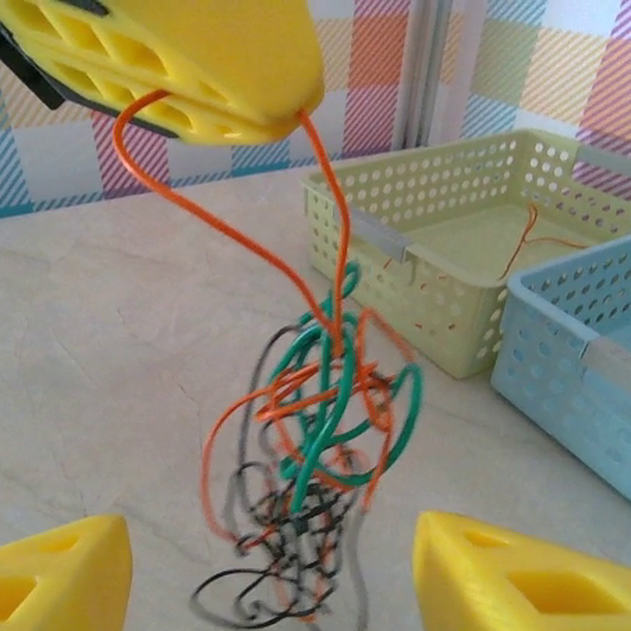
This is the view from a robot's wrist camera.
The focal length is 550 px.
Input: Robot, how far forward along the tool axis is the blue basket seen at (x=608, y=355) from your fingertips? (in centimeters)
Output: ~16.5 cm
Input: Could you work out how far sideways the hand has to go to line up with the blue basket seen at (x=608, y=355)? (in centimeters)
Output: right by 16.5 cm
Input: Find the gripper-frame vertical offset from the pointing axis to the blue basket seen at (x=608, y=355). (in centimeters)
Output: down by 5.2 cm
